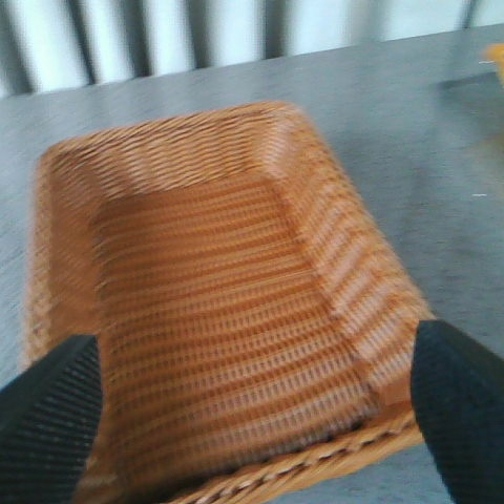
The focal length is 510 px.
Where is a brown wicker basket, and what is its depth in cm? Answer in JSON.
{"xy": [207, 240], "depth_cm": 44.2}
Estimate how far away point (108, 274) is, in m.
0.418
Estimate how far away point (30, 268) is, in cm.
35.5
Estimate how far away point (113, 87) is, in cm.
65.0
